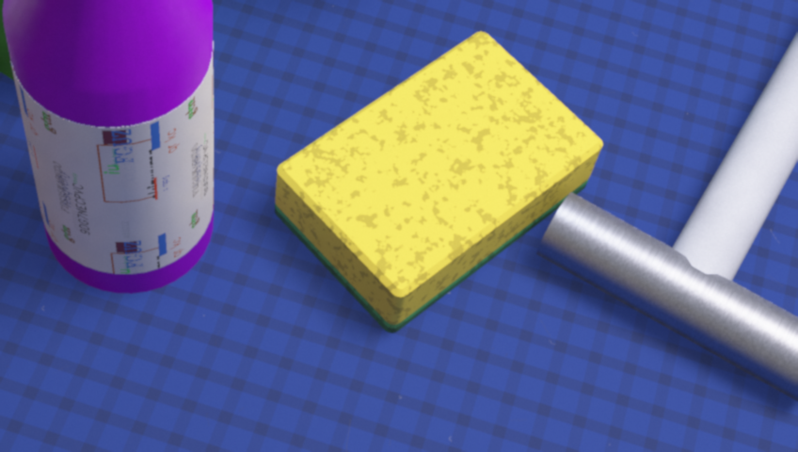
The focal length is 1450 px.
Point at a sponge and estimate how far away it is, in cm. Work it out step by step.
Pixel: (435, 179)
Opposite edges: (321, 261), (546, 89)
Size in pixels = sqrt((546 - 321)^2 + (261 - 89)^2) = 283 px
Actual size ≈ 10.8 cm
Distance = focal length * actual size / size in pixels = 1450 * 10.8 / 283 = 55.3 cm
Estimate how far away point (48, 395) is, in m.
0.504
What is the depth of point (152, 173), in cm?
46.3
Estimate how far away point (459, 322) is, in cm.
53.6
